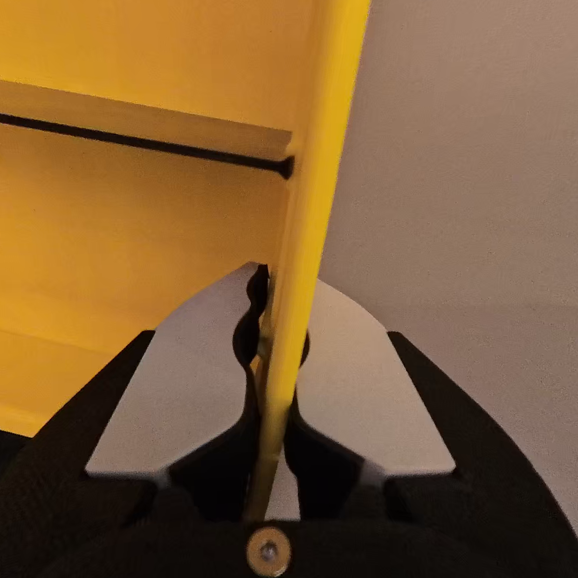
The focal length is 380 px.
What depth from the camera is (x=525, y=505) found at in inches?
2.38

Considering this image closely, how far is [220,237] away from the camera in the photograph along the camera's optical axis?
0.548ft

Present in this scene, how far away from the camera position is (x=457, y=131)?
0.157 m

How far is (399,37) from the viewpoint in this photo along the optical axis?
148 millimetres

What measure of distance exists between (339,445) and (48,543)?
4.7cm

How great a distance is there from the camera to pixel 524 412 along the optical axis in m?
0.198

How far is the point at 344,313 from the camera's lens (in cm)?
10.3

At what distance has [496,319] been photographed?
0.600 feet

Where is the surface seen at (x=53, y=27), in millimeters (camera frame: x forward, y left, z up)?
(139, 89, 98)

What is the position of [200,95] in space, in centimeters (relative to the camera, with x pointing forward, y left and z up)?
(14.3, 3.4, 7.4)

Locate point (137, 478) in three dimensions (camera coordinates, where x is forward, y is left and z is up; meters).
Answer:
(0.062, 0.026, -0.032)

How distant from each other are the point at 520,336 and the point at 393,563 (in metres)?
0.166

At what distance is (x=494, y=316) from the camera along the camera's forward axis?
0.183 meters

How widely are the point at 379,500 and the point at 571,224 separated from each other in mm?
159

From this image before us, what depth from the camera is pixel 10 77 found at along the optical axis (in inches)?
5.86

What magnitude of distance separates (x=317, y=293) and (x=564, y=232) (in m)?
0.123

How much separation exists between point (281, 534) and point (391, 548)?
0.015 meters
